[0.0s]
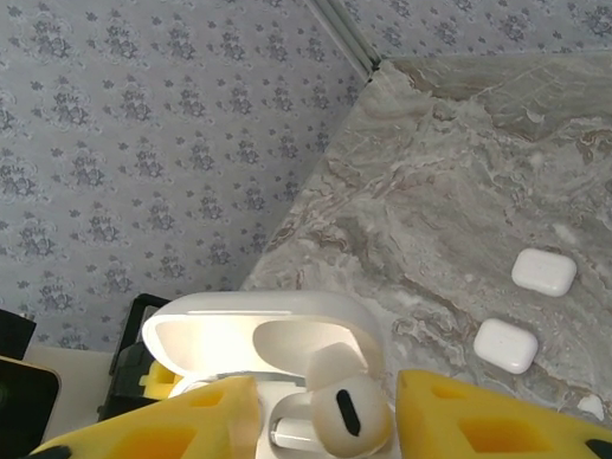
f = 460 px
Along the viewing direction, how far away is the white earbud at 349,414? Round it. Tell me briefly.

Somewhere near 0.08 m.

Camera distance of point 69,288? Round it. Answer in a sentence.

The camera is 0.67 m from point 69,288.

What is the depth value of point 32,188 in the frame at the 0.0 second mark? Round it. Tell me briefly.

Estimated at 0.61 m.

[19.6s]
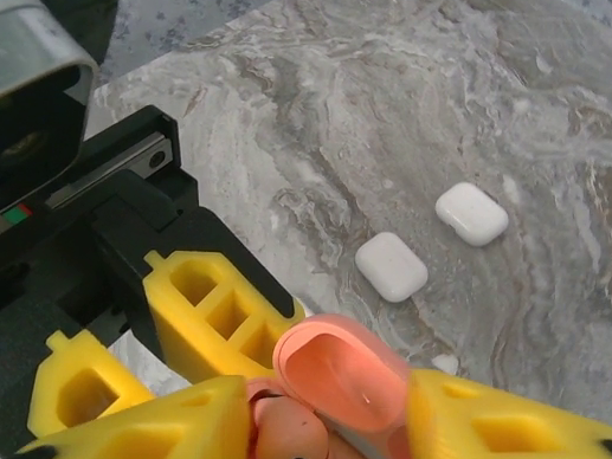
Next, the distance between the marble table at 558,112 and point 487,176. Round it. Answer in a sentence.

It comes to 0.11 m.

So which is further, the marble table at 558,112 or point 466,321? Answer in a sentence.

The marble table at 558,112, it's more distant.

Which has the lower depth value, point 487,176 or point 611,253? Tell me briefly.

Point 611,253, it seems.

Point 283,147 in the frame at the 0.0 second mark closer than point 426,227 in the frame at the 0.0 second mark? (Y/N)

N

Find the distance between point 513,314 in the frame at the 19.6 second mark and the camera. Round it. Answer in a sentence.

Point 513,314 in the frame at the 19.6 second mark sits about 0.36 m away.

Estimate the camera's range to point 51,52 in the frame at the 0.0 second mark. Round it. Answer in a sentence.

Its depth is about 0.59 m.

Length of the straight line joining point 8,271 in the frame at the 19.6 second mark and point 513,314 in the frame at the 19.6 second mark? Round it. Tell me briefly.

About 0.35 m.

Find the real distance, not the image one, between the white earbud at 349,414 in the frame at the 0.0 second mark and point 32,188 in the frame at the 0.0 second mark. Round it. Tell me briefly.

Roughly 0.65 m.

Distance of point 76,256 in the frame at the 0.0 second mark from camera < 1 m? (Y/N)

Y

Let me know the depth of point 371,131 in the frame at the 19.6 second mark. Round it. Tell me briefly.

0.49 m.

